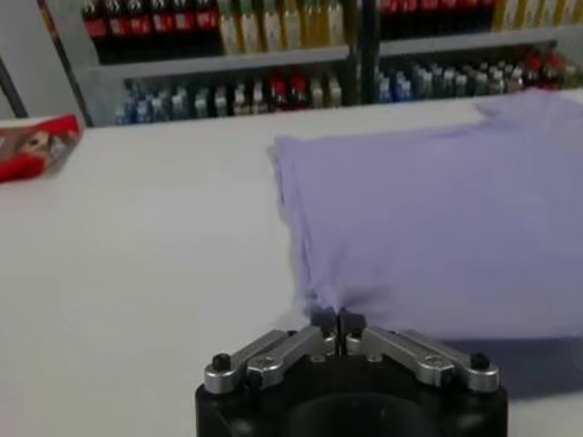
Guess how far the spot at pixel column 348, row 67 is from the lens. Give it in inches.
54.2 inches
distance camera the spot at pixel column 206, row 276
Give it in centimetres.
36.5 centimetres
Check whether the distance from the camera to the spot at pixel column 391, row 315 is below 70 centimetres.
yes
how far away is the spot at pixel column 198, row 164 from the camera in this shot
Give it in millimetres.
552 millimetres
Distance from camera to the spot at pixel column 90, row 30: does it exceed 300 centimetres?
no
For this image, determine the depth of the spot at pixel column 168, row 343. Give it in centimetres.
30.6 centimetres
